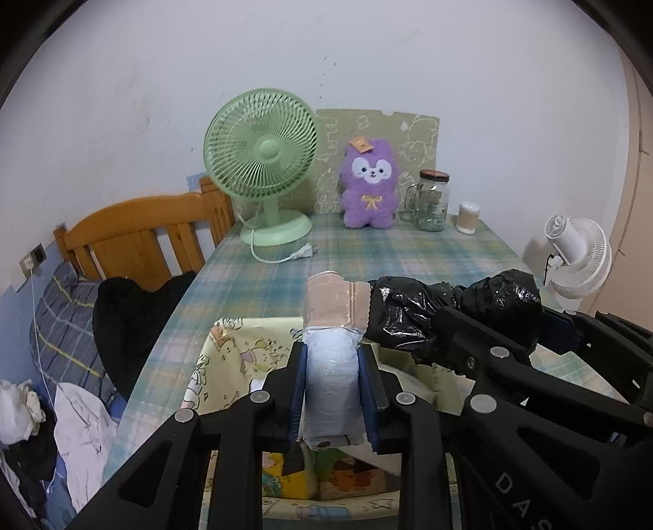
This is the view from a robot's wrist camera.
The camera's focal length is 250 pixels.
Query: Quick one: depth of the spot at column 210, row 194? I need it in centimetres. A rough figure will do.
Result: 57 centimetres
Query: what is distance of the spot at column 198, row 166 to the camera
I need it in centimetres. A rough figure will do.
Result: 55 centimetres
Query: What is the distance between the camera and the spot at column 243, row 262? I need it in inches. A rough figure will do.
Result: 19 inches
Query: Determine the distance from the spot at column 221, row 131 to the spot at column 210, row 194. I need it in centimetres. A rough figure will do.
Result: 28 centimetres
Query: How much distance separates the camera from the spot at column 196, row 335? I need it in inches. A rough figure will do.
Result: 13 inches
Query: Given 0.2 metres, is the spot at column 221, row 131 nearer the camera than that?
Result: no
